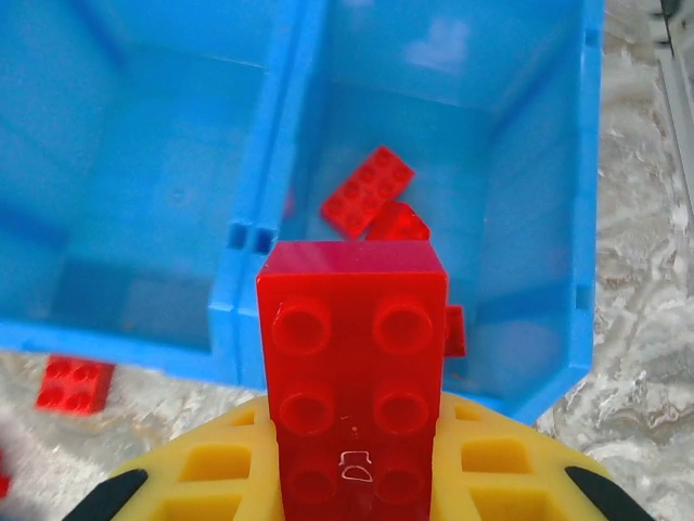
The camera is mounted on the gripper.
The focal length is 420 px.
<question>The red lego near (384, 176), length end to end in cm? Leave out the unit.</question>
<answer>6.4</answer>
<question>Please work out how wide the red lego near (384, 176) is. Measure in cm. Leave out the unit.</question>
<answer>2.9</answer>
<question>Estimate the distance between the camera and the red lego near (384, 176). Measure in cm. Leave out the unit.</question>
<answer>28.7</answer>
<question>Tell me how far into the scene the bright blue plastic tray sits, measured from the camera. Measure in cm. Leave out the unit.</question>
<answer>30.0</answer>
